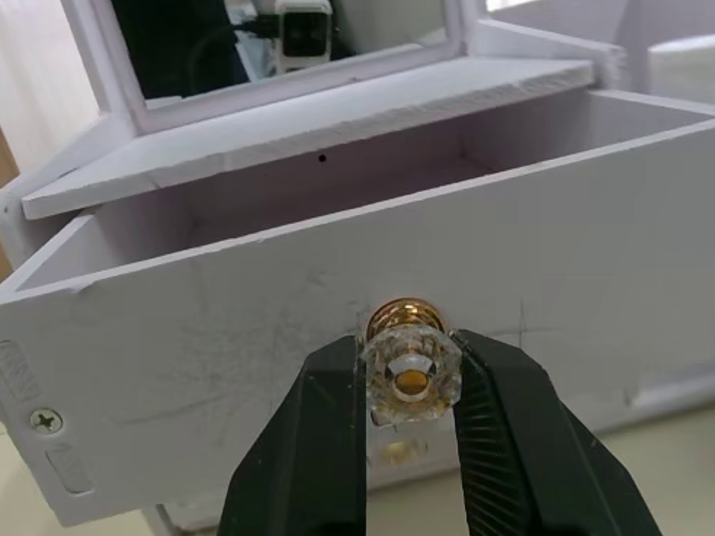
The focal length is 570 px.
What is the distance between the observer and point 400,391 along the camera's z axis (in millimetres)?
90

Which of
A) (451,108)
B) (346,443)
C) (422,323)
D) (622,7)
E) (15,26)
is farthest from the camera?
(15,26)

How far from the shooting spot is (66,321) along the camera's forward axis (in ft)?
0.313

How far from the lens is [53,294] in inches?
3.67

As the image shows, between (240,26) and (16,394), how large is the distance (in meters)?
0.205

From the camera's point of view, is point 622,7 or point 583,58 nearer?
point 583,58

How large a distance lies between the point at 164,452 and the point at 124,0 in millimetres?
220

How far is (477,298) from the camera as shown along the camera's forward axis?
10.3 cm

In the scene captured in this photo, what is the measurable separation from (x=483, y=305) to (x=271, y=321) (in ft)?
0.126

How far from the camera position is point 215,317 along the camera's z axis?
99 mm

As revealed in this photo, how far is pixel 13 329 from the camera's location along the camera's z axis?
0.094m

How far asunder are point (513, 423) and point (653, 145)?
0.057 meters

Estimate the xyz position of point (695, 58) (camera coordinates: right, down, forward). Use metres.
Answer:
(0.101, -0.063, 0.171)

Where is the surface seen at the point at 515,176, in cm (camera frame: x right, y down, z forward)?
(2.6, -1.5, 9.5)

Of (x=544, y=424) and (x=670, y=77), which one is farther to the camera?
(x=670, y=77)

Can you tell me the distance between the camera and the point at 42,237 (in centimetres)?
14.6

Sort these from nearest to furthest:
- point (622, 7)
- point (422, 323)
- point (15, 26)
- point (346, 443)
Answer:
1. point (346, 443)
2. point (422, 323)
3. point (622, 7)
4. point (15, 26)

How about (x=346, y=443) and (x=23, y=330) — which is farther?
(x=23, y=330)

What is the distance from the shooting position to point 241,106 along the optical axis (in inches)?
10.51

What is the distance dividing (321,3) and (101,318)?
0.671 feet

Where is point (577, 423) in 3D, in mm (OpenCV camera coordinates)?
(27, 19, 69)

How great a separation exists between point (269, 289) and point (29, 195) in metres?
0.088

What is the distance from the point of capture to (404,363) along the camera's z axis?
90 mm
